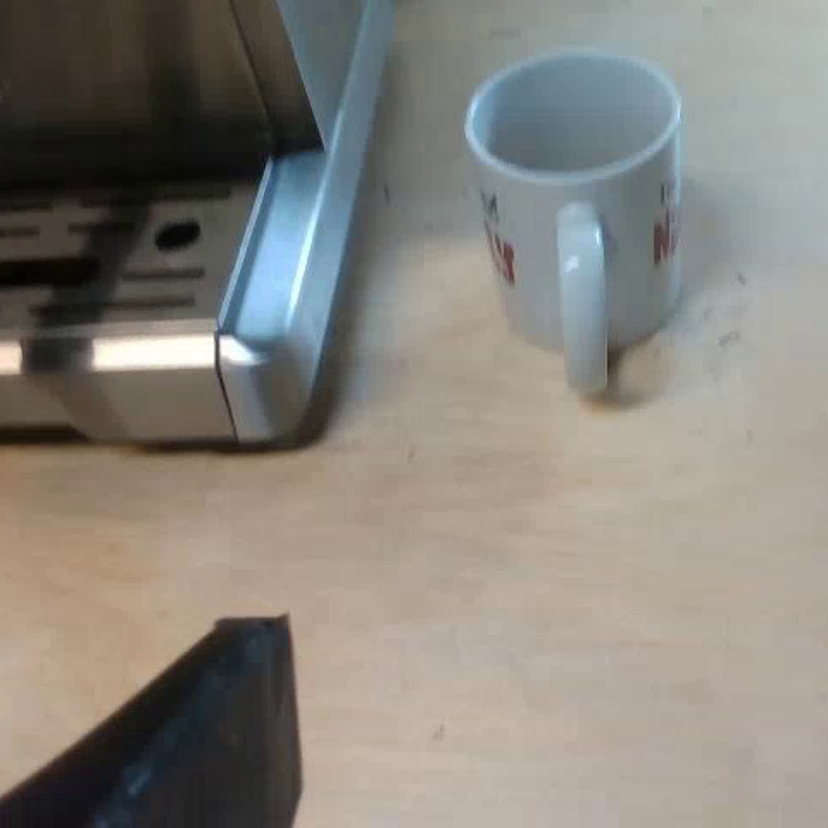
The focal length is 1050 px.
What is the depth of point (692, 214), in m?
0.50
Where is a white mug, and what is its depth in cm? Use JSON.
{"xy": [573, 130], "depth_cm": 44.6}
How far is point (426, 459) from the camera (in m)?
0.42
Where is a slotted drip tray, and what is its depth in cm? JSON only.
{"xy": [140, 254], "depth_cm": 42.7}
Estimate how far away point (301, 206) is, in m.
0.45
